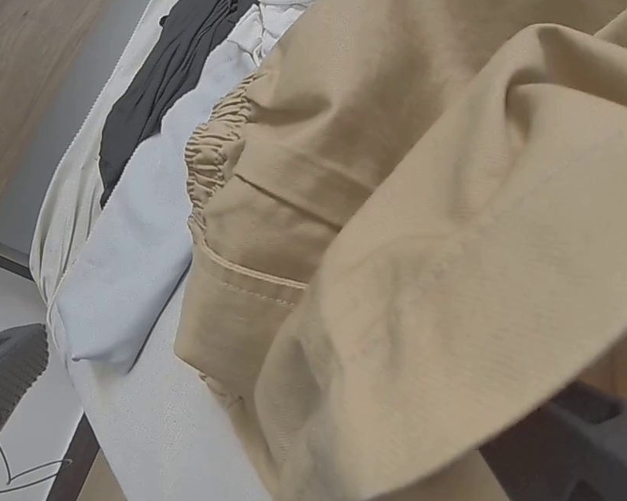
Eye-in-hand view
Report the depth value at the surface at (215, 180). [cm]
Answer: 17.5 centimeters from the camera.
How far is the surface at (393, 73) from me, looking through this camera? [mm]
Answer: Estimated at 139 millimeters.
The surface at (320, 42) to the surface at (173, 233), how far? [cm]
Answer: Close to 21.4 centimeters.
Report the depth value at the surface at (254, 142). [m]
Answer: 0.139 meters from the camera.
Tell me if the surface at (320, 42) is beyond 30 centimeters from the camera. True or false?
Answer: false
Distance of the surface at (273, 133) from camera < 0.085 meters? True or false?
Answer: false
